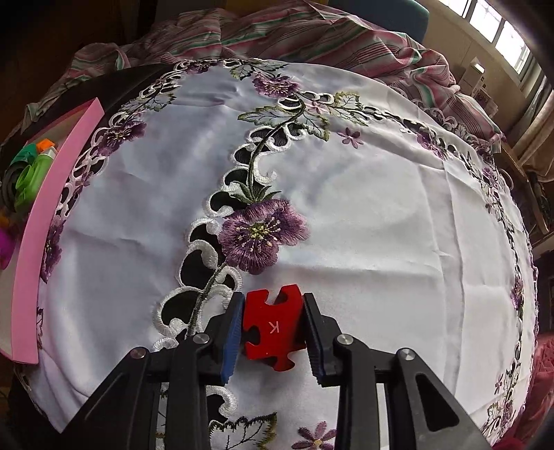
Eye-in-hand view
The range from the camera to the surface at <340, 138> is 19.6 cm.
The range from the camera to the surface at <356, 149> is 19.3 cm.
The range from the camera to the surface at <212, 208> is 14.5 cm.
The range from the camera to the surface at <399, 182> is 18.2 cm.
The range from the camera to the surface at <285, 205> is 15.4 cm.
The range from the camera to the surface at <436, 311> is 13.2 cm.
